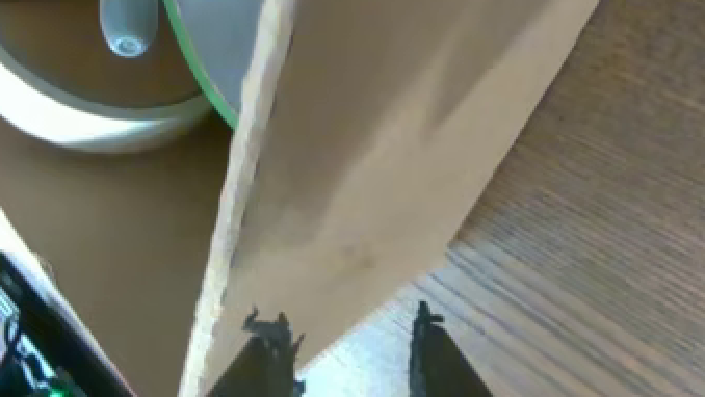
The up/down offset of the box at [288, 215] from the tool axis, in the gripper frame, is 0.012 m up.
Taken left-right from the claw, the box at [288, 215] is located 0.010 m left.
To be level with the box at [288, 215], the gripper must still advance 0.017 m.
